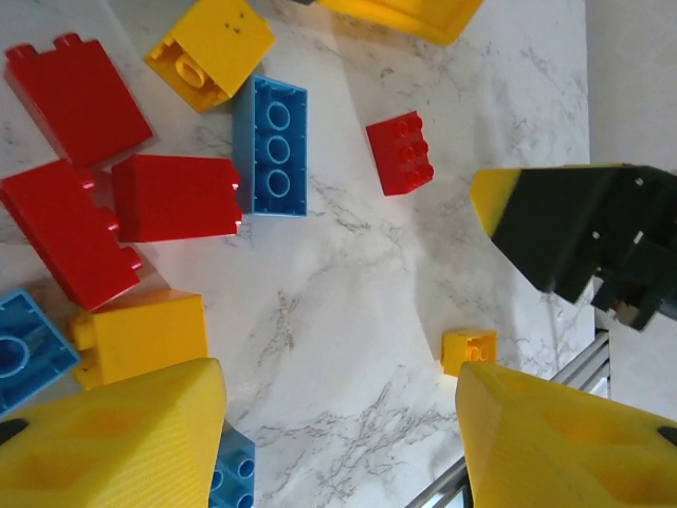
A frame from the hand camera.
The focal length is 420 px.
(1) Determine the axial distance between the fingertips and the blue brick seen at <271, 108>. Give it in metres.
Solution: Around 0.138m.
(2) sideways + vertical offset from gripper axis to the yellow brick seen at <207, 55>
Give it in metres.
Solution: Left by 0.054m, up by 0.060m.
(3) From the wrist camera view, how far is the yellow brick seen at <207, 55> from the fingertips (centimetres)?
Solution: Around 13.7cm.
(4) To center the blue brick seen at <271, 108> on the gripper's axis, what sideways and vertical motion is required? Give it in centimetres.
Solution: Left by 3.5cm, up by 3.5cm.
